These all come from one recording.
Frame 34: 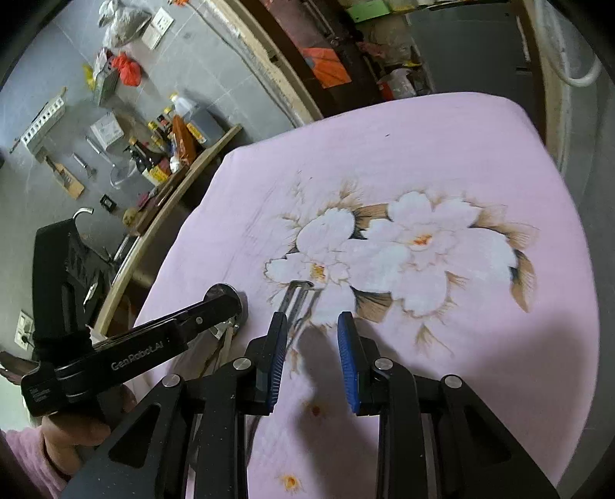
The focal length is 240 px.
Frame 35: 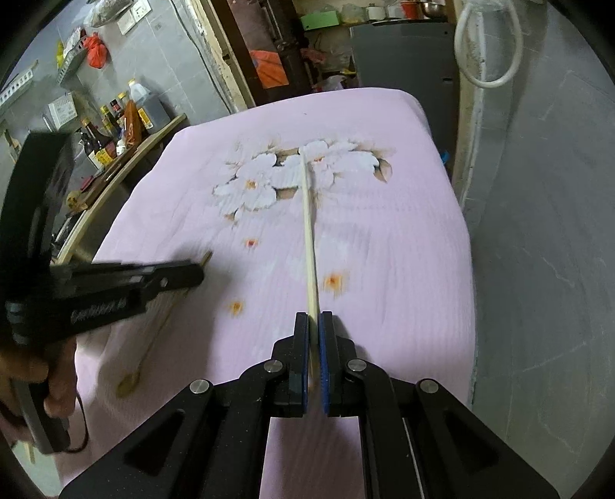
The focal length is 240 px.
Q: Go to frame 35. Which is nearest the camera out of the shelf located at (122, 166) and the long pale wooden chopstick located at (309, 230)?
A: the long pale wooden chopstick
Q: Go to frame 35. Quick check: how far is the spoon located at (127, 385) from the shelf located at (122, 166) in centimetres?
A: 70.2 cm
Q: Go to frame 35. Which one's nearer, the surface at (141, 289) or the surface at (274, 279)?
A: the surface at (141, 289)
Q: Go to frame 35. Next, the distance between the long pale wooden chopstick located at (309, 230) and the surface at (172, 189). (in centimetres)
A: 23.8 cm
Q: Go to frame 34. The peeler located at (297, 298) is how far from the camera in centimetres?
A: 15.7 cm
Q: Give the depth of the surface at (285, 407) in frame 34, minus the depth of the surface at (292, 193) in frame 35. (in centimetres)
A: -8.7 cm
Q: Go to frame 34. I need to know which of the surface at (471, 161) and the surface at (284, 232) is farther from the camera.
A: the surface at (284, 232)
